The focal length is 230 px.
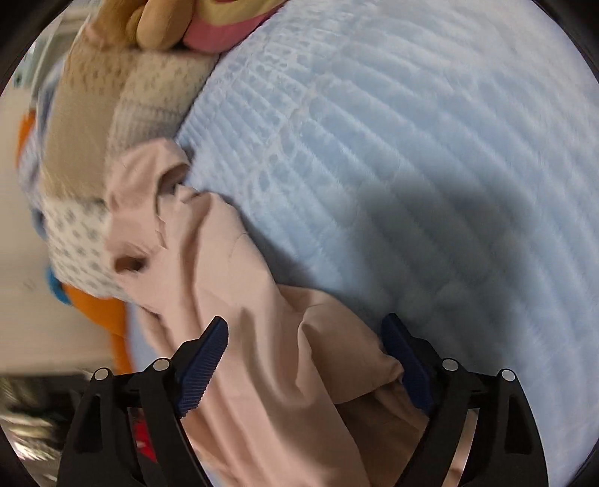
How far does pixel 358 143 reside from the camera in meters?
0.119

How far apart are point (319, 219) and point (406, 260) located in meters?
0.058

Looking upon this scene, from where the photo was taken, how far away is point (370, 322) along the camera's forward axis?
115 millimetres

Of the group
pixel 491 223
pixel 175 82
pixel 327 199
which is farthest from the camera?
pixel 175 82

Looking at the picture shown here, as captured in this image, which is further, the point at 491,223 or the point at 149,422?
the point at 491,223

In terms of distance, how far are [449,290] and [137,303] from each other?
49.1 cm

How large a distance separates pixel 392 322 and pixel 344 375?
32 millimetres

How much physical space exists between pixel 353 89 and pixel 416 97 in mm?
45

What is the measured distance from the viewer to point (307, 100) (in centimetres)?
14.9

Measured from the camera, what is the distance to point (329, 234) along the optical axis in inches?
5.26

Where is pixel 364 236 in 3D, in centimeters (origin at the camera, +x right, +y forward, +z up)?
(3.4, 11.9, 1.1)

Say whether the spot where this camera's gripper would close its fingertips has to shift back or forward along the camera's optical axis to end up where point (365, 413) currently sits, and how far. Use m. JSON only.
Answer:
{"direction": "back", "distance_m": 0.034}

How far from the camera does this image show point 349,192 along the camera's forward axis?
12.4 centimetres

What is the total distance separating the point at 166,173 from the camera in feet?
0.954

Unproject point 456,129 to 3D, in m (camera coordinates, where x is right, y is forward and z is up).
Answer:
(0.075, 0.080, 0.062)

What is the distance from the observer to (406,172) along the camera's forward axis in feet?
0.332

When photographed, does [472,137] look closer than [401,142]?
Yes

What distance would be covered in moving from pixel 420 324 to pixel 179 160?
35.0cm

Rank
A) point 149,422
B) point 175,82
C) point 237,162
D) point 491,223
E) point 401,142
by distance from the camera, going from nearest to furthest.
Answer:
point 149,422 < point 491,223 < point 401,142 < point 237,162 < point 175,82

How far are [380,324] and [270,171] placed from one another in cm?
13.6

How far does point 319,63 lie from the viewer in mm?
144

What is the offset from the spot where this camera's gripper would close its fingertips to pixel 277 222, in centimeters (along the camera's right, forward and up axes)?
(-1.6, 3.4, 6.0)

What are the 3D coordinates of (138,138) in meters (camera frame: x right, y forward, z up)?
(-0.301, 0.309, 0.222)

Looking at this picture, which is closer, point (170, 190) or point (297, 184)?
point (297, 184)

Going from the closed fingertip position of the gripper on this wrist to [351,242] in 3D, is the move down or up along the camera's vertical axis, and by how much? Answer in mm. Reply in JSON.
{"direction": "up", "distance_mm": 43}

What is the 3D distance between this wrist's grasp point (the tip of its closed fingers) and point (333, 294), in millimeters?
24

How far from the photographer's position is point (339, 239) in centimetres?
12.9
